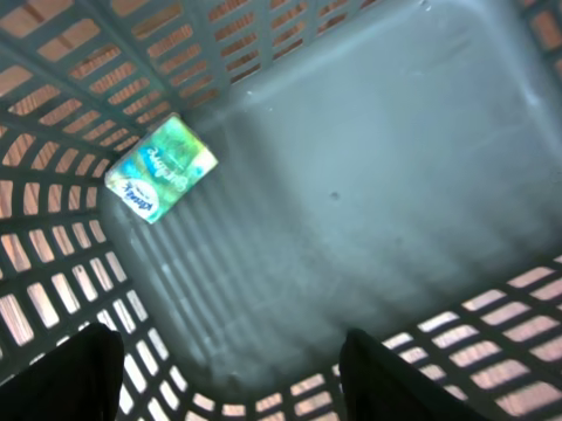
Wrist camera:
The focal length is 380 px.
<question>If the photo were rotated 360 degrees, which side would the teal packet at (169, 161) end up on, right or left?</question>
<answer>left</answer>
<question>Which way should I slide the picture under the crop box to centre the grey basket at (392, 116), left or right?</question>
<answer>left</answer>
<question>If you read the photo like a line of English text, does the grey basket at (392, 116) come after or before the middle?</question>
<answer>after</answer>
